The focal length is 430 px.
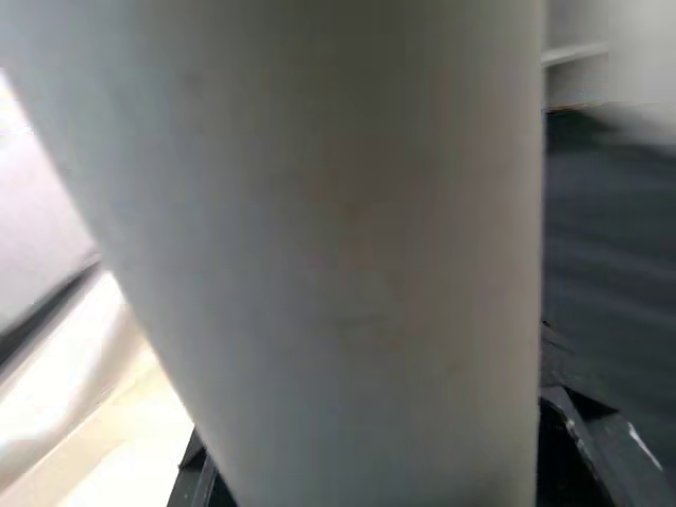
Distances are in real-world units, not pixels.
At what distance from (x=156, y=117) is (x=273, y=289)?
0.021m

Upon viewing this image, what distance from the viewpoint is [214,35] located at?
0.128 feet

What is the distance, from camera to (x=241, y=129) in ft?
0.138

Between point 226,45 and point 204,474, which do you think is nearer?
point 226,45

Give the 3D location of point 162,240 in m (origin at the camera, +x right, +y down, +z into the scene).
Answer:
(-0.020, -0.001, 0.048)

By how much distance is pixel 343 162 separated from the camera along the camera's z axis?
44mm

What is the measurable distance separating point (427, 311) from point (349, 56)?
3.0 cm

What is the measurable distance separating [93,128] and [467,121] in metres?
0.039

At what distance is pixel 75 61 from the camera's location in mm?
41

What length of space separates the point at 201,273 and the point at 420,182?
26 mm

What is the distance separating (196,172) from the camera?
0.143 feet

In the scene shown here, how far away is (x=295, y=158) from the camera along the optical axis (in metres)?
0.043

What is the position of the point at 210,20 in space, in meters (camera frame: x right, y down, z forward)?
(-0.012, -0.021, 0.038)

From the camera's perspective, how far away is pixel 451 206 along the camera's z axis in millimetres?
48

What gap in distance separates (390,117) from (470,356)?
0.033 metres

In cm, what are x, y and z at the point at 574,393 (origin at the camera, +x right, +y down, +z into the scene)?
(3.5, 2.1, 6.3)

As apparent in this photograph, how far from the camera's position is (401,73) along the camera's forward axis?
4.2 centimetres

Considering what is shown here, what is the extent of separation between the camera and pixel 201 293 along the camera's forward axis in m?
0.050

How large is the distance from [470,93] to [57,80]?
42 mm
